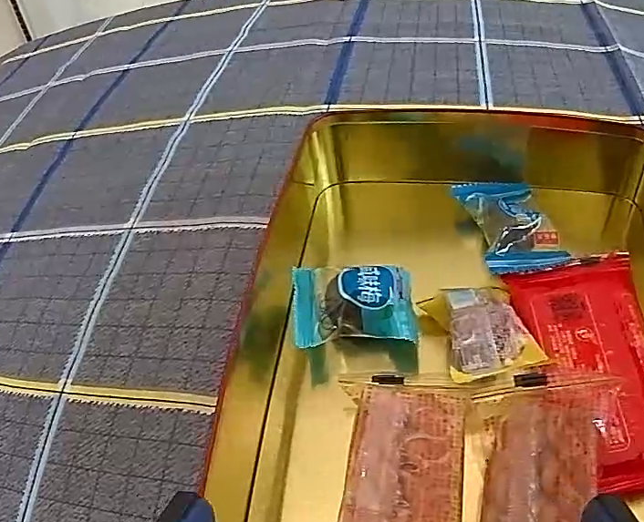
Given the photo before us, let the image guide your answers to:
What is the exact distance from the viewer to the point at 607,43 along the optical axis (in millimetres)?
402

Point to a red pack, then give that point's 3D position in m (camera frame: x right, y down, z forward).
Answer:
(616,364), at (0.115, 0.038, 0.195)

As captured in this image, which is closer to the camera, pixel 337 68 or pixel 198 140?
pixel 198 140

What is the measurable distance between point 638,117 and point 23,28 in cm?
92.6

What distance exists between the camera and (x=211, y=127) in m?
0.381

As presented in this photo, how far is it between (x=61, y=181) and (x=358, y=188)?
222mm

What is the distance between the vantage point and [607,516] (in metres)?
0.085

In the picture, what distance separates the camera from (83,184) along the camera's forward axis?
1.203 feet

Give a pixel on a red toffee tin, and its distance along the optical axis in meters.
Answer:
(235, 435), 0.182 meters

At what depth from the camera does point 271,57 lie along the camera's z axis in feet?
1.446

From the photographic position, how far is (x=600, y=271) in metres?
0.229

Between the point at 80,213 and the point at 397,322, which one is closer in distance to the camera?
the point at 397,322

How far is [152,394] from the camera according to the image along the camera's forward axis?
241 mm

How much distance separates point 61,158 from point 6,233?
0.077 meters

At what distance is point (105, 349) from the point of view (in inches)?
10.42

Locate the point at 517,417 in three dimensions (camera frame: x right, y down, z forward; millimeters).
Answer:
(67, 54, 180)

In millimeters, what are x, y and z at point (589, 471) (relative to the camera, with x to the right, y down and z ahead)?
(83, 65, 152)

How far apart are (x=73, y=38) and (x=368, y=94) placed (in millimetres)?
432

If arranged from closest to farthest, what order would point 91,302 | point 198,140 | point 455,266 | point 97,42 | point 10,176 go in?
point 455,266, point 91,302, point 198,140, point 10,176, point 97,42
